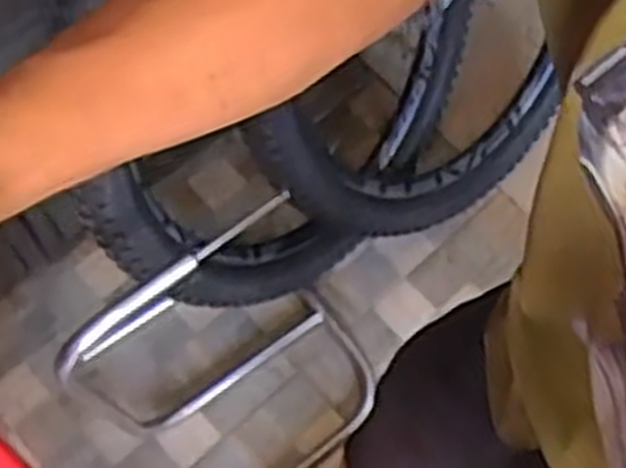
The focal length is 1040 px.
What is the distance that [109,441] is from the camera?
1.405 metres

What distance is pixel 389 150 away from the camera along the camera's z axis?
4.863ft

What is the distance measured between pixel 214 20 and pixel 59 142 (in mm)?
78

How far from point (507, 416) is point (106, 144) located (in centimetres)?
26.1

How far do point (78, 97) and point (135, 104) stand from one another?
0.025 meters

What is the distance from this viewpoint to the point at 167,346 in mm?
1436

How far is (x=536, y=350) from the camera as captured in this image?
512mm

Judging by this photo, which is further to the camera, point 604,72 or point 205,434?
point 205,434

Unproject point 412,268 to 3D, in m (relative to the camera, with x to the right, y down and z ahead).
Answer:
(0.145, 0.049, 1.507)

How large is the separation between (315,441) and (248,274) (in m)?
0.250

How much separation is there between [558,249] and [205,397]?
102.2cm

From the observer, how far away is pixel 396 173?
152.0cm

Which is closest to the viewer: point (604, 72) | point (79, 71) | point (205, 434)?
point (604, 72)

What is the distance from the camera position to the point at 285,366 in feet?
4.719

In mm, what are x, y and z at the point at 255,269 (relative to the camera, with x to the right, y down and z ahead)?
(-72, 44, 1327)

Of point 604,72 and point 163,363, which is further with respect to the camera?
point 163,363

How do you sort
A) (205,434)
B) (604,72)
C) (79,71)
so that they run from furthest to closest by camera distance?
1. (205,434)
2. (79,71)
3. (604,72)

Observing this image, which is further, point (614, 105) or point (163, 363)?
point (163, 363)

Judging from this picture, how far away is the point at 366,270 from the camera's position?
149.1 cm

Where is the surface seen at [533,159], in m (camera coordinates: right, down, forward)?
(0.337, -0.114, 1.572)

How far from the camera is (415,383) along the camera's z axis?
74.7cm

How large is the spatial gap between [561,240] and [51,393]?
110.8cm

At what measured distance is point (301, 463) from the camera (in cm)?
137.9
